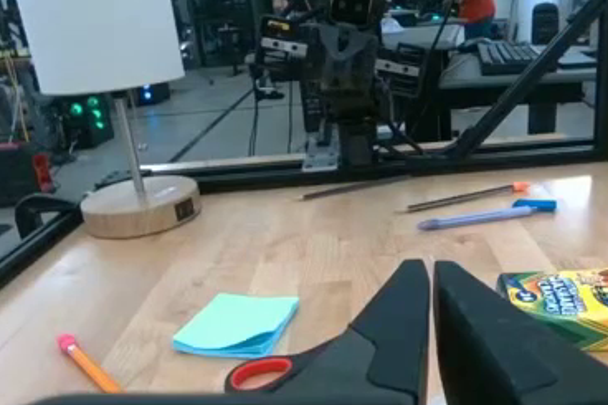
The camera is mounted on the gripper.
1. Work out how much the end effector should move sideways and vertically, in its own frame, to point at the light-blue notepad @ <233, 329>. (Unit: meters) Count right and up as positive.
-0.127, -0.187
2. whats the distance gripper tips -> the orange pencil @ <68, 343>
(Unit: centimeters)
40.8
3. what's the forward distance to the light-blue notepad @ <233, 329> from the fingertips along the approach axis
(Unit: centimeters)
25.9
